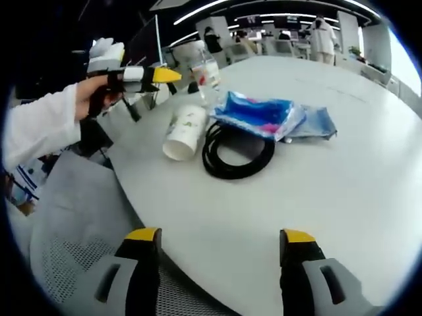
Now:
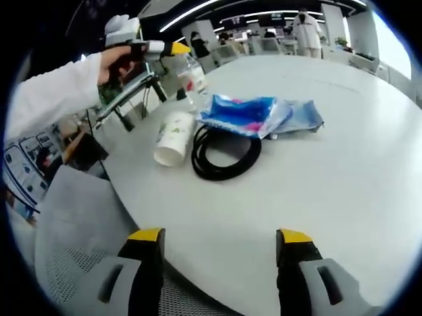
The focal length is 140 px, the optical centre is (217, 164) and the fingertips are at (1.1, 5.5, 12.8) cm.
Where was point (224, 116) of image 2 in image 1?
[239, 115]
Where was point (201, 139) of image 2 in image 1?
[213, 135]
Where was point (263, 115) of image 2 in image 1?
[280, 117]
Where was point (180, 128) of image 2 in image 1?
[192, 122]
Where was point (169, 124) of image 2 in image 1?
[180, 117]
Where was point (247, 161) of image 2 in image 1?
[260, 162]
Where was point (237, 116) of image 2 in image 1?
[253, 115]
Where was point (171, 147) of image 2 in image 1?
[182, 140]
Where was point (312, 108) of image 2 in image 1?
[326, 116]
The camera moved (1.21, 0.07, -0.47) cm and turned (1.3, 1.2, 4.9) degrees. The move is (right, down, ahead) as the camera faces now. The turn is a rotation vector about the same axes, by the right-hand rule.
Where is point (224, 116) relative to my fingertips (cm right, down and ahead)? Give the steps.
In image 1: (239, 115)
Lens distortion: small
Corrected for the turn = (239, 115) rotated by (-1.3, -1.2, -4.9) degrees = (232, 117)
Disparity in x = 232 − 224 = 8 px, too small to triangulate
Depth ≈ 22.0 cm
Right of the camera ≈ 1.1 cm
Down from the camera ≈ -7.8 cm
Offset = (right, down, depth) − fingertips = (1.1, -7.8, 22.0) − (1.1, 5.5, 12.8) = (0.0, -13.3, 9.2) cm
Would closing now pinch that exact spot? no
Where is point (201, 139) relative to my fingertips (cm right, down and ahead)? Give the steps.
In image 1: (213, 135)
Lens distortion: small
Corrected for the turn = (213, 135) rotated by (-1.3, -1.2, -4.9) degrees = (208, 139)
Disparity in x = 208 − 201 = 7 px, too small to triangulate
Depth ≈ 23.4 cm
Right of the camera ≈ -2.8 cm
Down from the camera ≈ -4.3 cm
Offset = (right, down, depth) − fingertips = (-2.8, -4.3, 23.4) − (1.1, 5.5, 12.8) = (-3.9, -9.8, 10.6) cm
Would closing now pinch that exact spot? no
